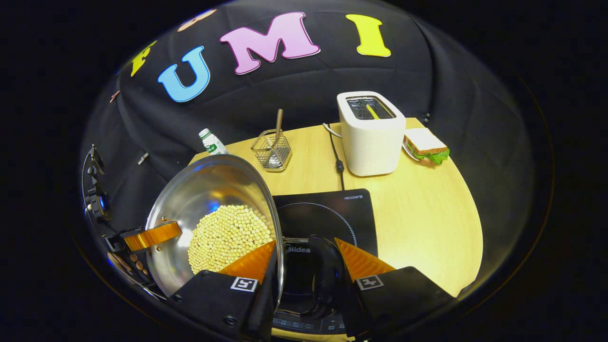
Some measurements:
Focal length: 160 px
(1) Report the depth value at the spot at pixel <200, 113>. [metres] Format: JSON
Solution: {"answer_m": 0.625}
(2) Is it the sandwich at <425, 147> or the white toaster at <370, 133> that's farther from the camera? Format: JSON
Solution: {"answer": "sandwich"}
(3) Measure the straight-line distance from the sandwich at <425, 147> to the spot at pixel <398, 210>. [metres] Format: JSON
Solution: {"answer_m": 0.199}
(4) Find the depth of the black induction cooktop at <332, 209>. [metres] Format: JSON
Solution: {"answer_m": 0.273}
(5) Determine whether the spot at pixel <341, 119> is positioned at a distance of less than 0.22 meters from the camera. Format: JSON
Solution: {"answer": false}
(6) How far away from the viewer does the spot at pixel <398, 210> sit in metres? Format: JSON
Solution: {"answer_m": 0.270}
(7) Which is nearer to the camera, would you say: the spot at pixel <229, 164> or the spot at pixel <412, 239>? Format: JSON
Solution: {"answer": "spot at pixel <229, 164>"}
